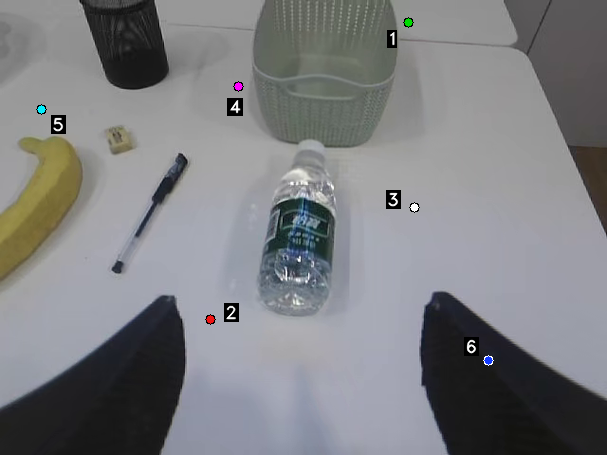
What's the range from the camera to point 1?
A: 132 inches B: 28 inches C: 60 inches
B
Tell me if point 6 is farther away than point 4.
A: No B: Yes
A
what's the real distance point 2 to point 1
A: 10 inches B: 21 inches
B
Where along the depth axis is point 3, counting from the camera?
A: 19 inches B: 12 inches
A
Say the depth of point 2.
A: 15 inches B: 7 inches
A
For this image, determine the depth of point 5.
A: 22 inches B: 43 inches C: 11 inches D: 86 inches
A
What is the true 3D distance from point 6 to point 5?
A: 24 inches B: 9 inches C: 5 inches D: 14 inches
A
